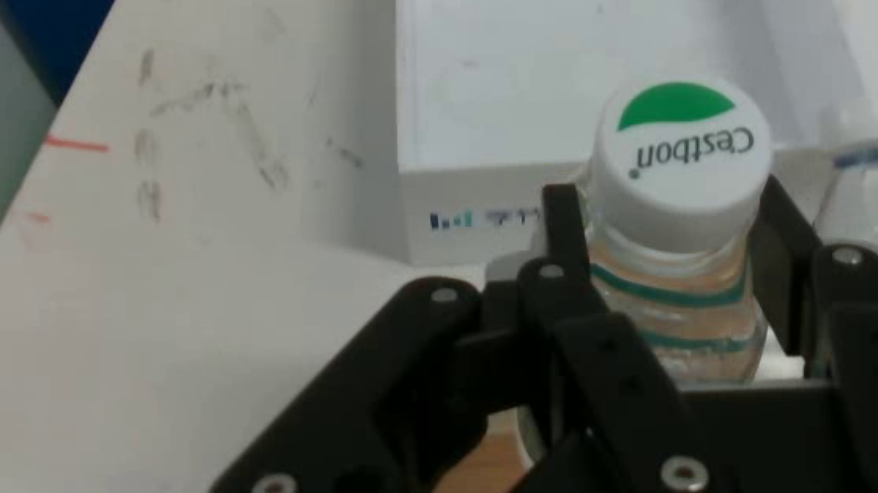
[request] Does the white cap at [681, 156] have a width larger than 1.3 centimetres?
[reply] Yes.
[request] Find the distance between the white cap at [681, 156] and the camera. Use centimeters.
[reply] Depth: 17.0 centimetres.
